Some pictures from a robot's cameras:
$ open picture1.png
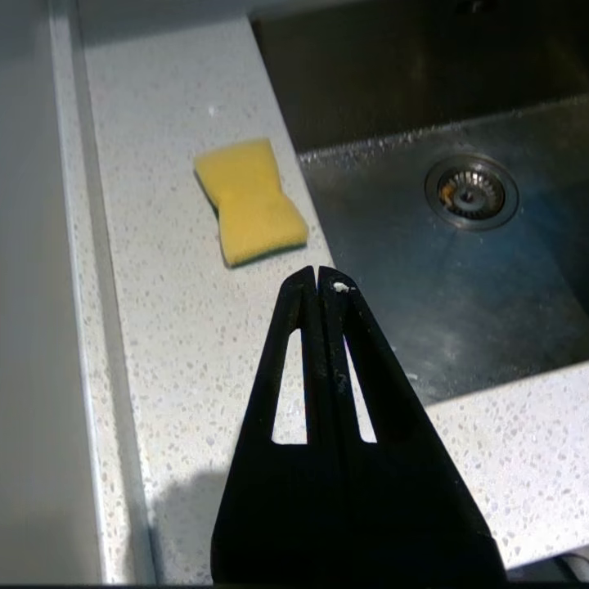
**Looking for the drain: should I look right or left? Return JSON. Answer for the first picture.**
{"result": "right"}

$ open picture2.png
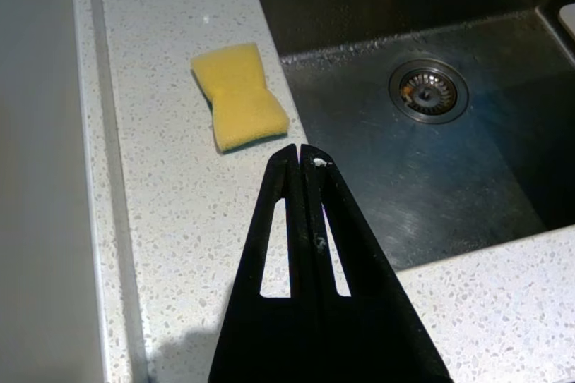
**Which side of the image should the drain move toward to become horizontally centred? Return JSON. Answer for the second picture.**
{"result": "left"}

